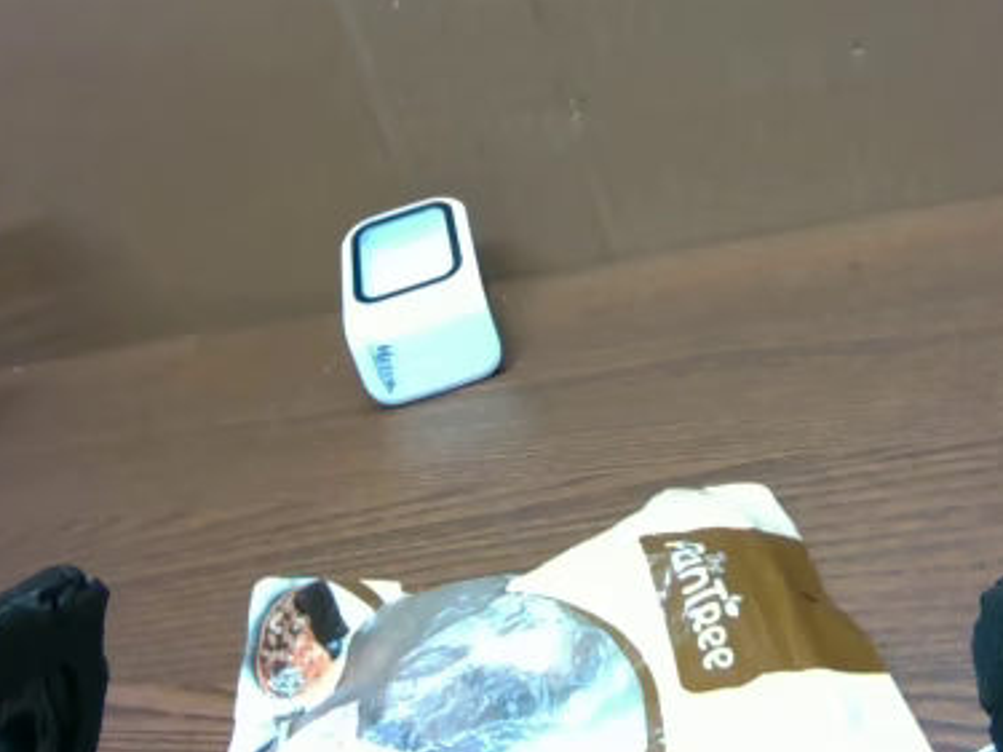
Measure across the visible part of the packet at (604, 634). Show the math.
Actual size ≈ 22.5 cm
Endpoints: (250, 634), (865, 634)
Size in pixels = 865 − 250 = 615 px
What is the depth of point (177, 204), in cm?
73.8
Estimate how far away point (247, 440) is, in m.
0.573
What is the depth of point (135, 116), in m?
0.707
